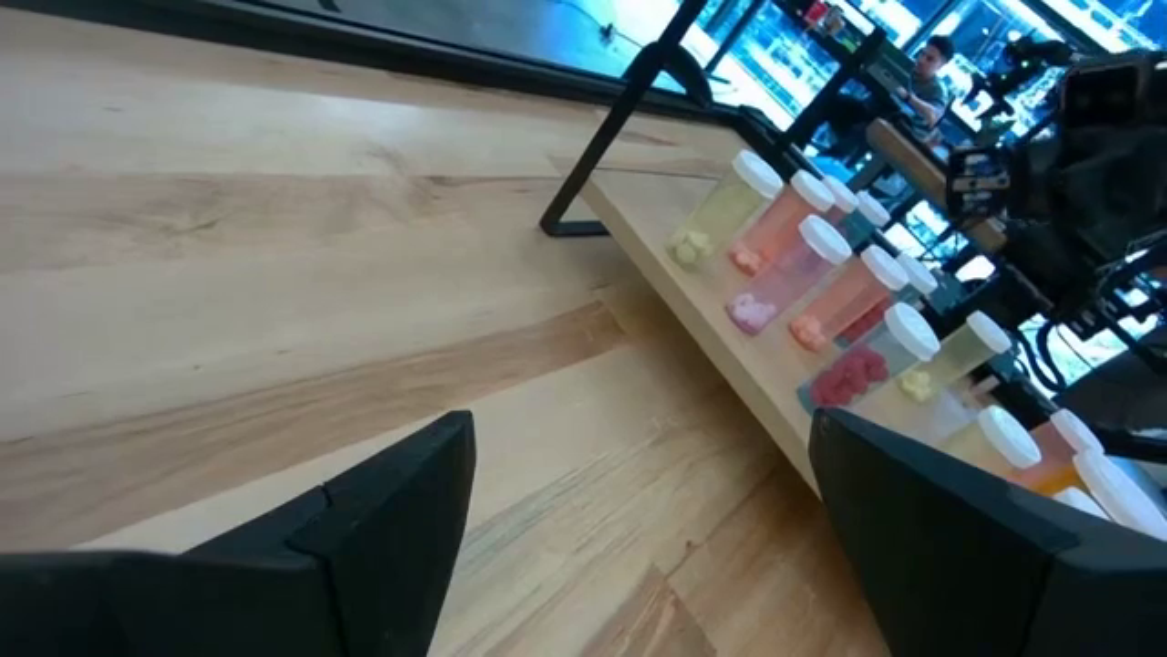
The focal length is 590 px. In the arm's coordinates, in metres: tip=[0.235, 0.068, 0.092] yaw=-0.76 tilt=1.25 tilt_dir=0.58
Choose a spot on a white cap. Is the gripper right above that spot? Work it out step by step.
White cap: at (914, 334)
Spot straight below the gripper: (418, 628)
Error right in the image ≈ 0.151 m
Error up in the image ≈ 0.115 m
Image right, in the arm's axes = (cos(yaw), sin(yaw)) = (cos(-0.76), sin(-0.76)) = (0.725, -0.689)
Image up, in the arm's axes = (-sin(yaw), cos(yaw)) = (0.689, 0.725)
Move = error right × image right + error up × image up = 0.151 × (0.725, -0.689) + 0.115 × (0.689, 0.725) = (0.189, -0.021) m
Goal = tip + move = (0.235, 0.068) + (0.189, -0.021) = (0.424, 0.047) m
Distance to move = √(0.189² + (-0.021)²) = 0.190 m
Lined up (within 0.02 m)? 0.190 ≥ 0.02, so no
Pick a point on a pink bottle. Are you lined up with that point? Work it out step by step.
Pink bottle: at (815, 254)
Spot straight below the gripper: (418, 628)
Error right in the image ≈ 0.115 m
Error up in the image ≈ 0.155 m
Image right, in the arm's axes = (cos(yaw), sin(yaw)) = (cos(-0.76), sin(-0.76)) = (0.725, -0.689)
Image up, in the arm's axes = (-sin(yaw), cos(yaw)) = (0.689, 0.725)
Move = error right × image right + error up × image up = 0.115 × (0.725, -0.689) + 0.155 × (0.689, 0.725) = (0.190, 0.033) m
Goal = tip + move = (0.235, 0.068) + (0.190, 0.033) = (0.425, 0.101) m
Distance to move = √(0.190² + 0.033²) = 0.193 m
Lined up (within 0.02 m)? 0.193 ≥ 0.02, so no
